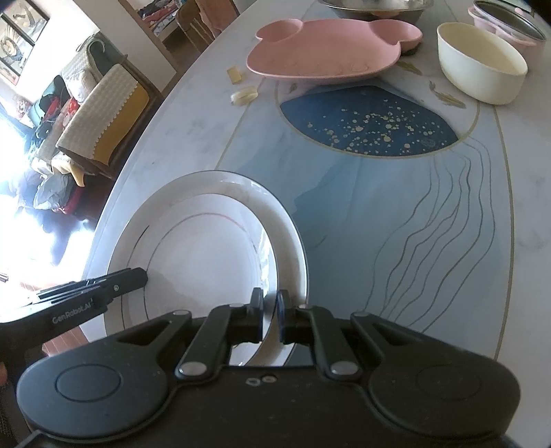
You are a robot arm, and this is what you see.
Question: I'd like the distance from the camera to the spot at pixel [343, 137].
Answer: 0.225 meters

Question: Which of the spot at pixel [103, 399] or the spot at pixel [220, 65] is the shorter distance from the camera?
Answer: the spot at pixel [103, 399]

Question: Is the distance from the camera to the spot at pixel [135, 218] greater than the distance to the spot at pixel [477, 271]? (yes/no)
Answer: yes

